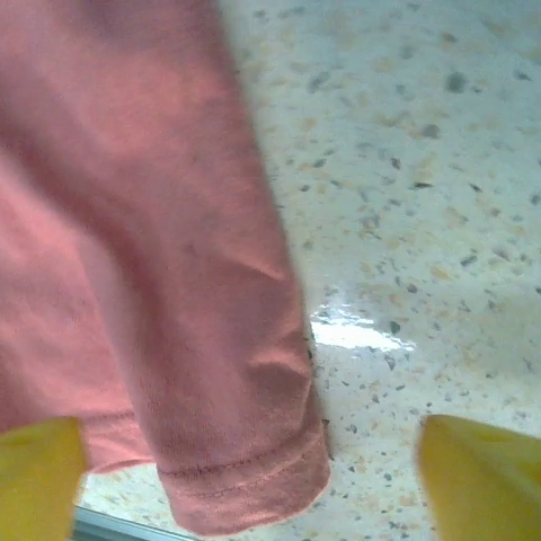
In the gripper's frame, the pink cloth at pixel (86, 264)'s up/down displacement from the approach line is 19 mm up.
The pink cloth appears at a camera distance of 127 mm.
Relative to the end effector, the pink cloth falls on the left.
